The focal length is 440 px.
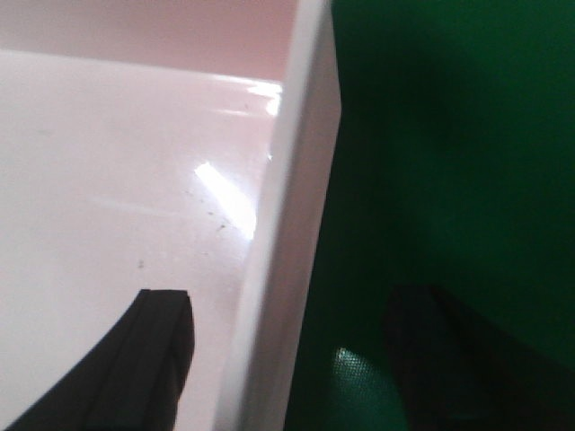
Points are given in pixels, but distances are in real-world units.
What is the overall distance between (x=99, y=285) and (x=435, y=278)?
0.485 ft

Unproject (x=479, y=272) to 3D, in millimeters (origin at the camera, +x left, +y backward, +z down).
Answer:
(-78, -181, 29)

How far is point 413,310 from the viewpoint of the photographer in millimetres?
109

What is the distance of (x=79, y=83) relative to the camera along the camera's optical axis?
0.22 meters

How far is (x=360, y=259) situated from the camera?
19.0 cm

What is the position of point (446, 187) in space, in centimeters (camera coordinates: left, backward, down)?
(-6.8, -18.9, -0.5)

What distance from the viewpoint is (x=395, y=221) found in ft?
0.63

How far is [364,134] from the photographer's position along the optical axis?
201mm

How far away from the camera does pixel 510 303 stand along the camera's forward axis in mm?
177

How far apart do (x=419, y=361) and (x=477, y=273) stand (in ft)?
0.31

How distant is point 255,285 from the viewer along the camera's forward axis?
0.09 metres

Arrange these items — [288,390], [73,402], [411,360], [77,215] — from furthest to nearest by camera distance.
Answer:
[77,215], [288,390], [411,360], [73,402]

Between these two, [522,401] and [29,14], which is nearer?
[522,401]

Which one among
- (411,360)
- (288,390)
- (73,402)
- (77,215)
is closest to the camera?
(73,402)

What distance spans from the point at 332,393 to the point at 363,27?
16.5 cm

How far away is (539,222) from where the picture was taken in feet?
0.59

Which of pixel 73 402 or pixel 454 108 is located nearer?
pixel 73 402

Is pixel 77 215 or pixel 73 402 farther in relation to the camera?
pixel 77 215

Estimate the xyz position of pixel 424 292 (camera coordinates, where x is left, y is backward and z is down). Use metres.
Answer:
(-0.036, -0.117, 0.024)

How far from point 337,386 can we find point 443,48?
0.507 ft

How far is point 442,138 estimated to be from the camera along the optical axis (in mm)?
193

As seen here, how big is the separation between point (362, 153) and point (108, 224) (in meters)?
0.12

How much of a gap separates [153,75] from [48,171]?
68mm
